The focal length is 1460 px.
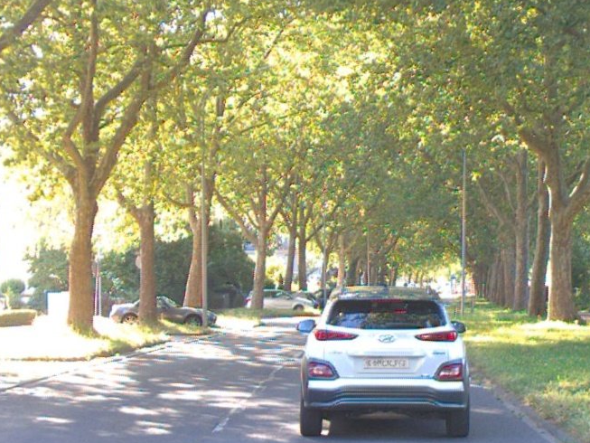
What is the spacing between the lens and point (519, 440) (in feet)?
49.1

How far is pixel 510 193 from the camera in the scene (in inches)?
3115

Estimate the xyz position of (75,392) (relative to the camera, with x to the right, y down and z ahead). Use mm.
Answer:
(-3252, 2436, 21845)

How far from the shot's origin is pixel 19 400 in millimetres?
20299

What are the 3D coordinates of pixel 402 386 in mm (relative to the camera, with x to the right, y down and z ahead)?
(1074, 1562, 14453)

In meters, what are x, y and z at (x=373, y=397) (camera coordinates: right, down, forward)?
(0.78, 1.66, 14.38)

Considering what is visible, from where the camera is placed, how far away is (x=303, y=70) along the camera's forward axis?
5949 centimetres

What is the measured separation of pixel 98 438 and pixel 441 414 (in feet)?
11.7

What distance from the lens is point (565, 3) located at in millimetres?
28106

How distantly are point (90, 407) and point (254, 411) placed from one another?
88.2 inches

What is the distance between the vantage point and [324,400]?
14.6m

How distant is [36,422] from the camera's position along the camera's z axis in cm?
1702

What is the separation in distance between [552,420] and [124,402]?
6.21m

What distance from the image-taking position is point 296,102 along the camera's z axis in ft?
198

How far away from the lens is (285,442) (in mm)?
14852
